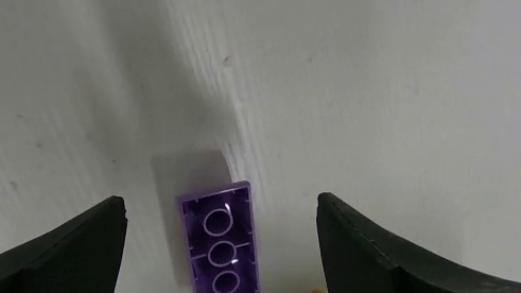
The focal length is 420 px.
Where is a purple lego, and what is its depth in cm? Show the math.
Position in the image: (215, 216)
Endpoints: (189, 256), (254, 245)
Span in the image = sqrt((254 - 189)^2 + (256 - 245)^2) = 66 px
Actual span ≈ 3.1 cm
Distance = focal length * actual span / span in the image = 420 * 3.1 / 66 = 19.7 cm
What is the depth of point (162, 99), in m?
0.186
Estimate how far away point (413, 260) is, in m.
0.086
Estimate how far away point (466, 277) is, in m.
0.075
